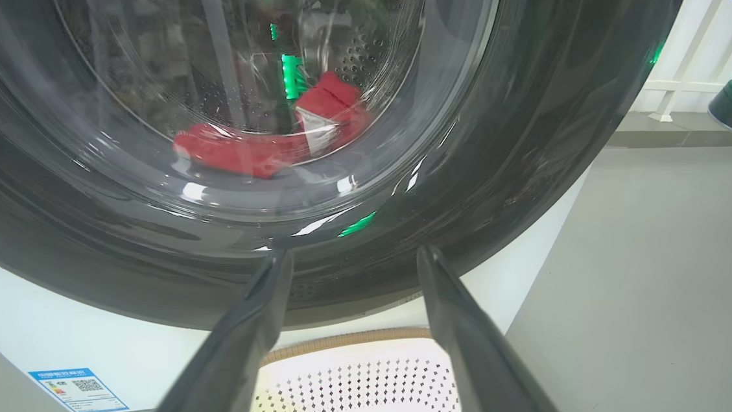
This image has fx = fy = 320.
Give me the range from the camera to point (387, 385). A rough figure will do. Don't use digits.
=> four hundred nineteen millimetres
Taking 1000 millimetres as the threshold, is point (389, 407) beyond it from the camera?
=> no
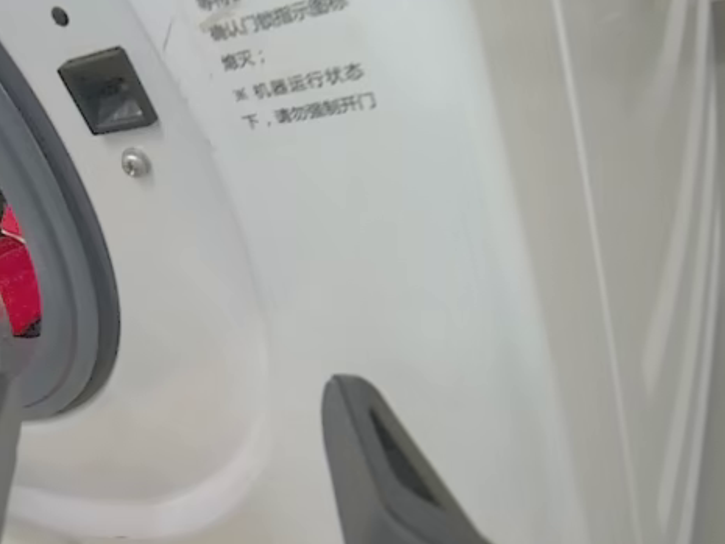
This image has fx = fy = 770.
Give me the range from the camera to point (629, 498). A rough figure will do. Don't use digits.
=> two hundred eighty-one millimetres
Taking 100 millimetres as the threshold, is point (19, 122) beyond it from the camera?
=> yes
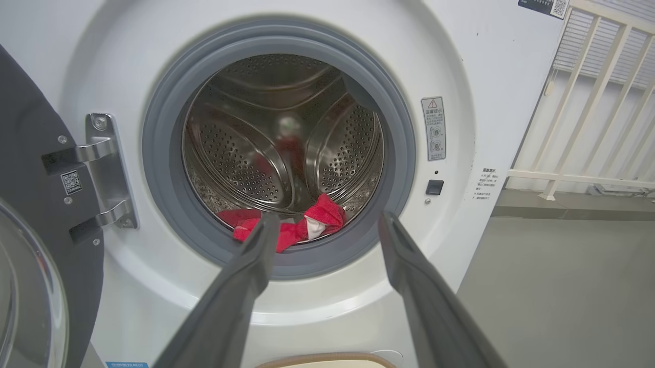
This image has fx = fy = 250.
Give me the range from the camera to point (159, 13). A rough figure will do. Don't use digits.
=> two hundred twenty-one millimetres
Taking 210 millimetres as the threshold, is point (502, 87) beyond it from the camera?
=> yes
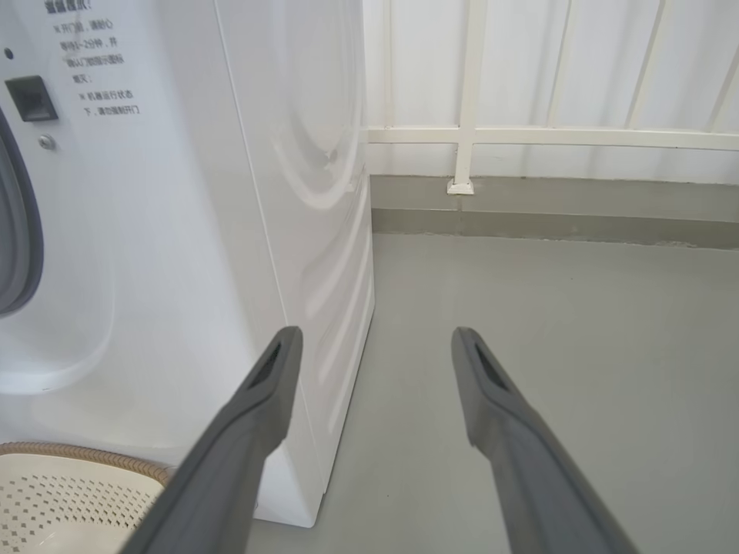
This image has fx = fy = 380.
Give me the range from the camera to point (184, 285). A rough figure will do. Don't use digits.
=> two hundred nine millimetres
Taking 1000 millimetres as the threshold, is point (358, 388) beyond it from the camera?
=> no
